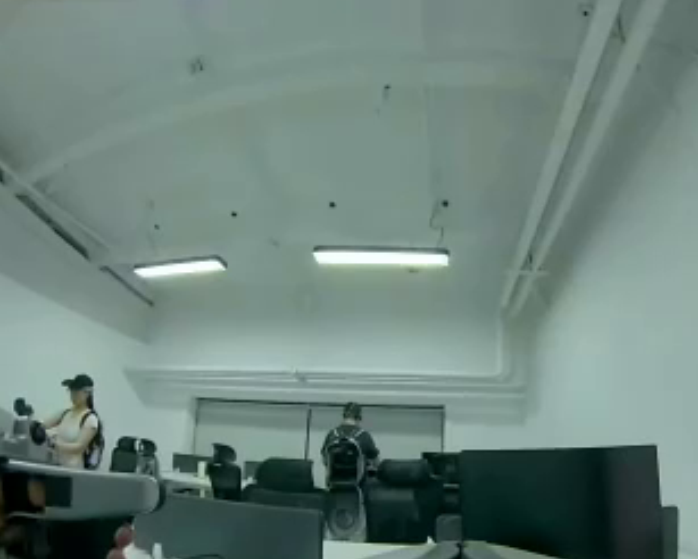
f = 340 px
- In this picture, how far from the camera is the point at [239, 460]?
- 14.5 ft
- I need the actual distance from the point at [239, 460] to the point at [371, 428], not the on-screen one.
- 6.4 ft
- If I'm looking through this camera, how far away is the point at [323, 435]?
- 13.9 ft
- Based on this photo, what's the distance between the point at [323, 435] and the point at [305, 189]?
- 9.5 ft
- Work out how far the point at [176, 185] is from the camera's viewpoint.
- 11.7 ft
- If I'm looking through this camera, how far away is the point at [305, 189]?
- 11.2 ft
